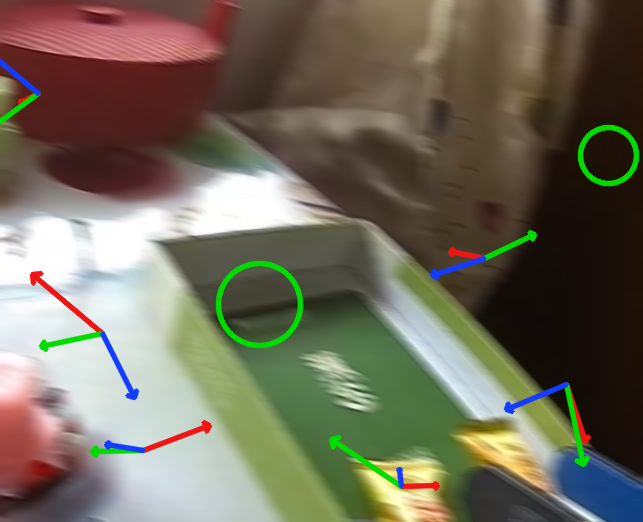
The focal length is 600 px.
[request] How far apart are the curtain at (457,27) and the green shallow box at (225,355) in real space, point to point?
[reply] 58.2 cm
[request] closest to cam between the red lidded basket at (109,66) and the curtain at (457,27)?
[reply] the red lidded basket
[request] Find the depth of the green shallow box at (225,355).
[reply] 23.8 cm
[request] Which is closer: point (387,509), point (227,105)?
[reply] point (387,509)
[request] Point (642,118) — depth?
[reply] 83.4 cm
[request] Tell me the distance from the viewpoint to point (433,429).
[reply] 29.2 cm
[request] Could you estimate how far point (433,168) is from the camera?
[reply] 70.8 cm
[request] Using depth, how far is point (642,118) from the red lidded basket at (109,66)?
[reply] 79.7 cm
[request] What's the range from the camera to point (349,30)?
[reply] 76.4 cm
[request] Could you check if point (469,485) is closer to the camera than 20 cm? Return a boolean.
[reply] true
